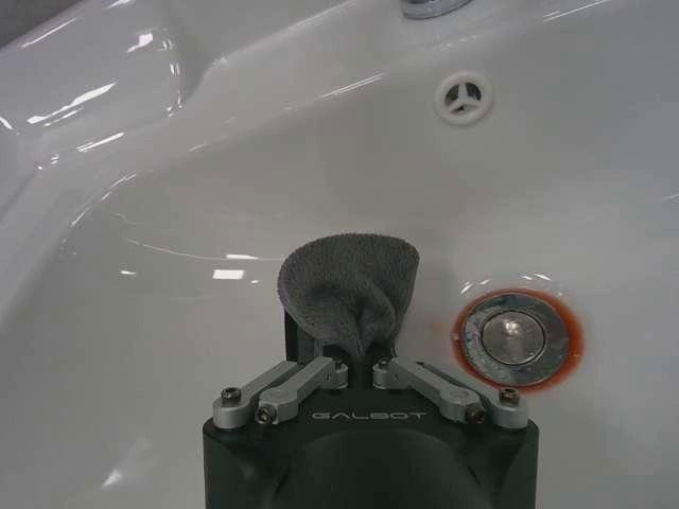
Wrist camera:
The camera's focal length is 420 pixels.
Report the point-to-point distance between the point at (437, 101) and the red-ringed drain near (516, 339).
around 14.1 centimetres
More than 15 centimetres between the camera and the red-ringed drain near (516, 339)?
yes
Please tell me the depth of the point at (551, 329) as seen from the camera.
around 23.2 centimetres
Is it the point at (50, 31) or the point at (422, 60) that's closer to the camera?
the point at (422, 60)
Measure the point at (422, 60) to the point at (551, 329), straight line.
around 16.4 centimetres
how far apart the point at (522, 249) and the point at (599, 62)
around 10.4 centimetres
